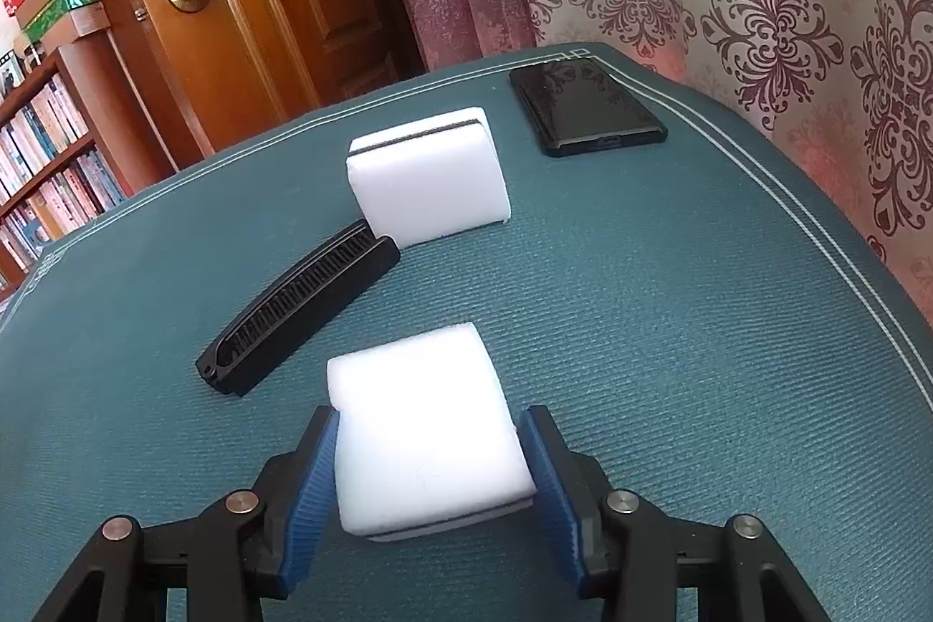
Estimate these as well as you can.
Q1. Does the white foam block at (425, 180) fit in 3.8 cm of space side to side? Answer yes or no.
A1. No.

Q2. Which of the black phone and the white foam block at (425, 180) is at the greater distance from the camera?
A2. black phone

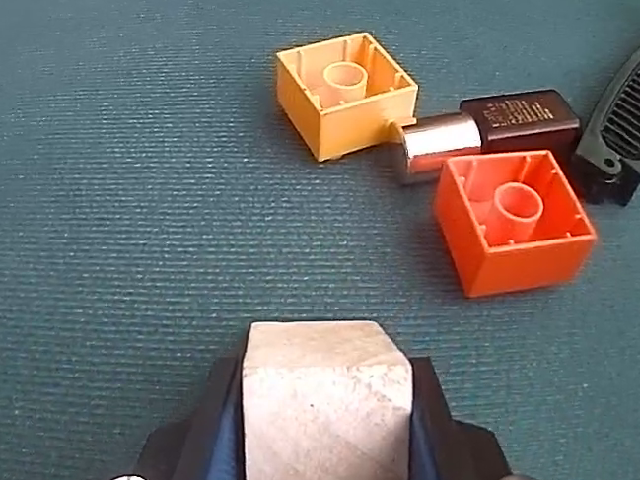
Q3. Does the block at (344, 93) fit in 5 cm of space side to side? Answer yes or no.
A3. Yes.

